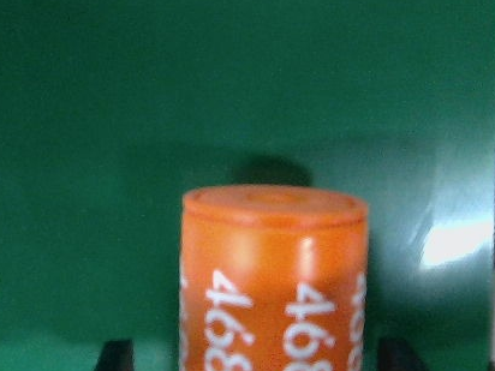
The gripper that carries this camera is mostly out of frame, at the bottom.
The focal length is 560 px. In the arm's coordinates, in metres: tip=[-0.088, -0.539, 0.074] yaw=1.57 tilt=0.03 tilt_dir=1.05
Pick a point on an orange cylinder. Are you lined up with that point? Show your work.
Orange cylinder: pixel (274, 315)
Where the gripper would land: (260, 358)
Offset right in the image: about 0.000 m
Offset up in the image: about 0.026 m
Image right, in the arm's axes = (cos(yaw), sin(yaw)) = (cos(1.57), sin(1.57)) = (0.001, 1.000)
Image up, in the arm's axes = (-sin(yaw), cos(yaw)) = (-1.000, 0.001)
Move = offset right * image right + offset up * image up = 0.000 * (0.001, 1.000) + 0.026 * (-1.000, 0.001) = (-0.026, 0.000) m
New position = tip + move = (-0.088, -0.539) + (-0.026, 0.000) = (-0.114, -0.539) m
Length of the move = sqrt((-0.026)^2 + 0.000^2) = 0.026 m
Lined up (within 0.02 m)? 0.026 >= 0.02, so no
